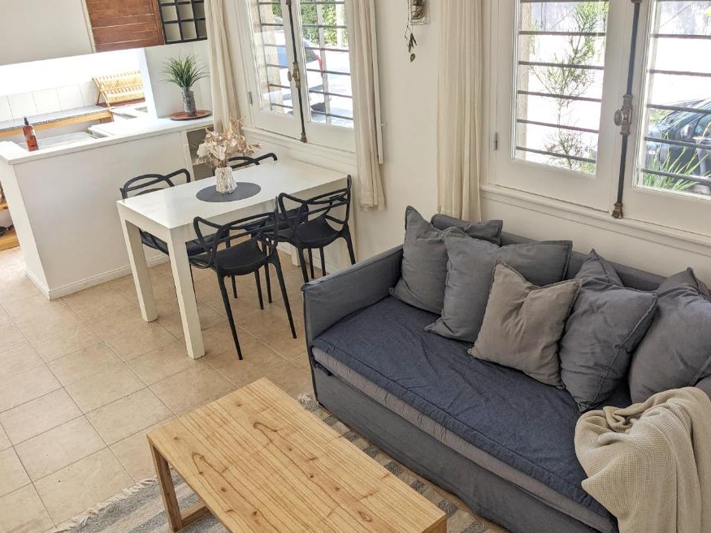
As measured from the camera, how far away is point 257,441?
2.50 m

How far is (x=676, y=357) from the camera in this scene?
232cm

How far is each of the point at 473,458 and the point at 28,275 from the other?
4023 mm

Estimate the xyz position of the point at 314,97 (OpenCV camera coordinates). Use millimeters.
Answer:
(-259, -1082, 4393)

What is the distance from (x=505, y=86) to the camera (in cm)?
320

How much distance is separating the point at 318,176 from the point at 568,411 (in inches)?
92.3

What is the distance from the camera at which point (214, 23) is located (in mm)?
4856

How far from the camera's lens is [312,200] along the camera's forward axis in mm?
4021

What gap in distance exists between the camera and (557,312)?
263 centimetres

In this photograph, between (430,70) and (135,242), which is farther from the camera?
(135,242)

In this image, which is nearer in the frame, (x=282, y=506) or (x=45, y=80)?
(x=282, y=506)

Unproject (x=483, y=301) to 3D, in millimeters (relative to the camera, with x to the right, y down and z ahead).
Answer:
(551, 148, 2959)

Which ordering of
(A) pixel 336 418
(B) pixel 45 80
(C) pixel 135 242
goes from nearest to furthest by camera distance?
1. (A) pixel 336 418
2. (C) pixel 135 242
3. (B) pixel 45 80

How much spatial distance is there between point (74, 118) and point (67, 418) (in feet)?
11.0

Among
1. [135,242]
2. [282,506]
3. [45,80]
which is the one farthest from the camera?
[45,80]

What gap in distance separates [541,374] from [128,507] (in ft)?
5.82

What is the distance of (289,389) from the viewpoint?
142 inches

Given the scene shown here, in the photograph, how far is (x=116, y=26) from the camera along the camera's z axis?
16.0ft

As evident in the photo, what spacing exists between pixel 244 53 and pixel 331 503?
3.57 meters

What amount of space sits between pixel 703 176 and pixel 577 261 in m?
0.59

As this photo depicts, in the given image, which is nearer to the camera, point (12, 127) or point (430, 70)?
point (430, 70)

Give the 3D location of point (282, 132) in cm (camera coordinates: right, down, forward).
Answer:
(-51, -94, 480)

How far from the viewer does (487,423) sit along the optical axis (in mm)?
2492
